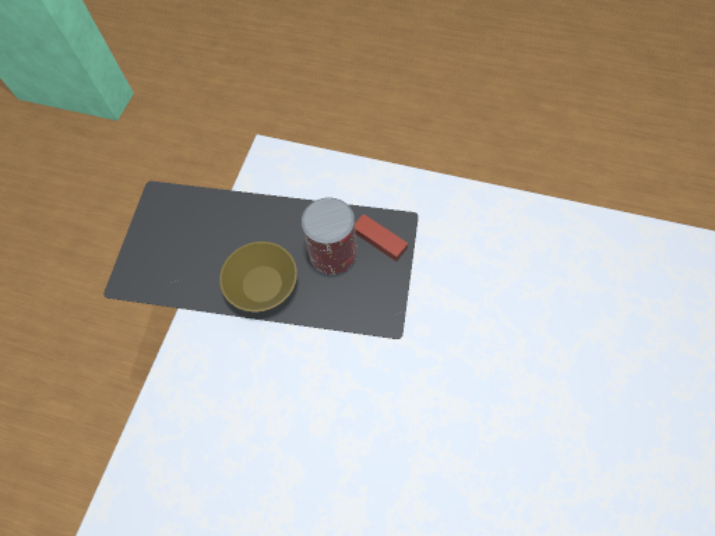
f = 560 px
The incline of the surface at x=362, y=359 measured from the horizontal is 0 deg.
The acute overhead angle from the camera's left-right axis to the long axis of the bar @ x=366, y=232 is 38 deg.
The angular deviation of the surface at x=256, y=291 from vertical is 89 deg.
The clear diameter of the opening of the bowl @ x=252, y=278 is 11 centimeters.
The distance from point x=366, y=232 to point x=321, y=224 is 12 centimeters.
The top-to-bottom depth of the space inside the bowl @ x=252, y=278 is 3 centimeters.
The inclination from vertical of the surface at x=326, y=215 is 90 deg.
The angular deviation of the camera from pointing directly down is 26 deg.
